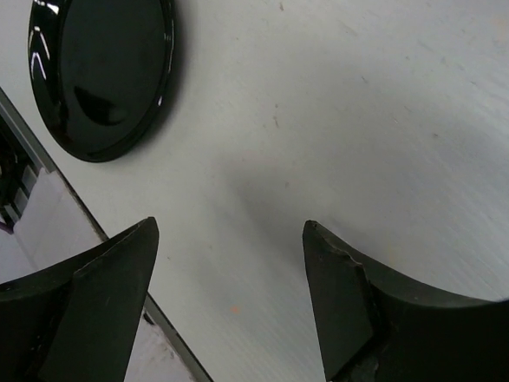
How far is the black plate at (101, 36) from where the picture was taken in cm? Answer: 23.3
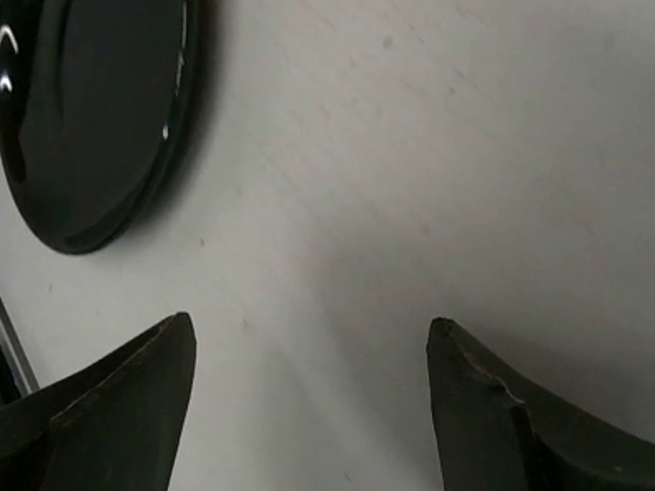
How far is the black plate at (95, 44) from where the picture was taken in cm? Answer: 24.6
